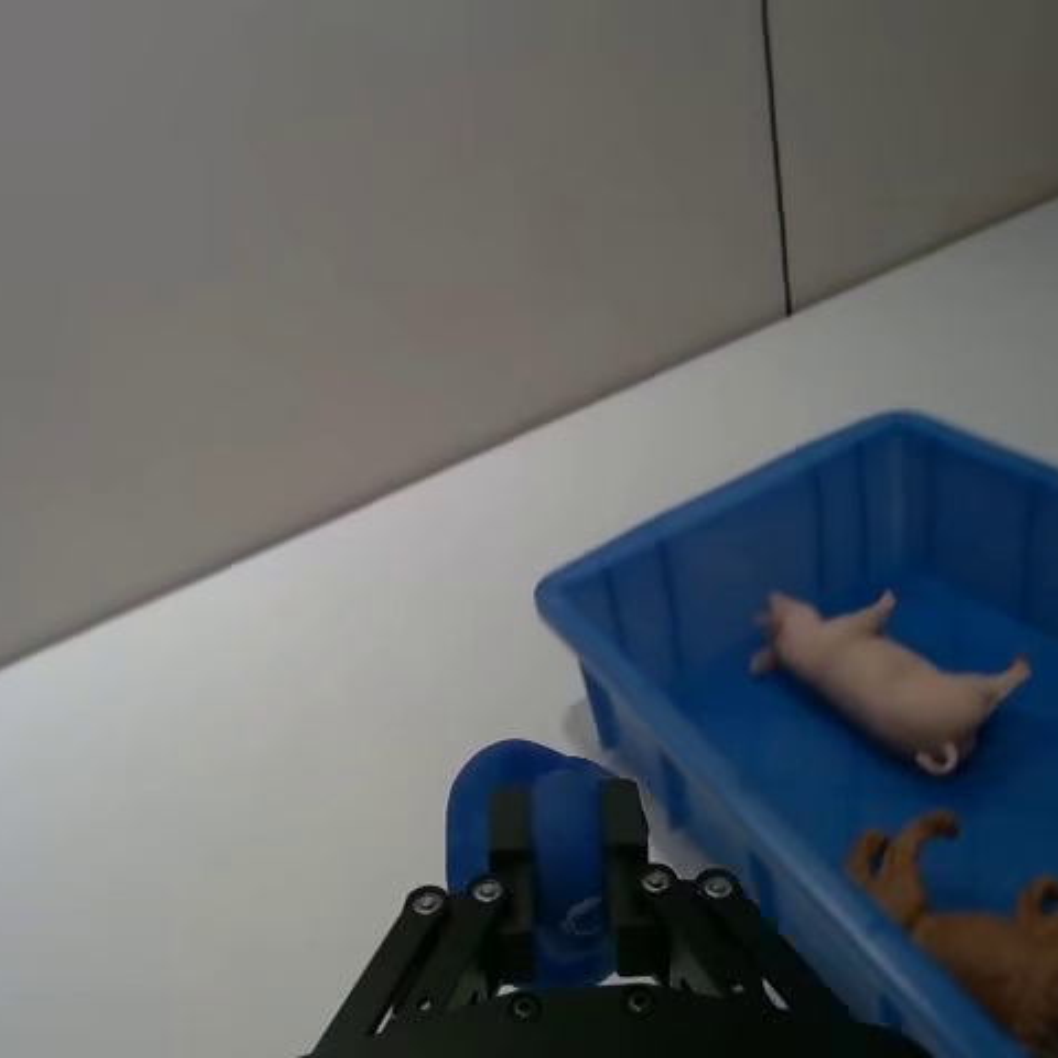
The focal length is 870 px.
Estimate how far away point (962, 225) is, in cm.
67.5
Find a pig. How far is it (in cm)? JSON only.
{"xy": [922, 710], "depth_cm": 26.8}
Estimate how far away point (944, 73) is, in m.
0.60
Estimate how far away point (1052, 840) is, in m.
0.25
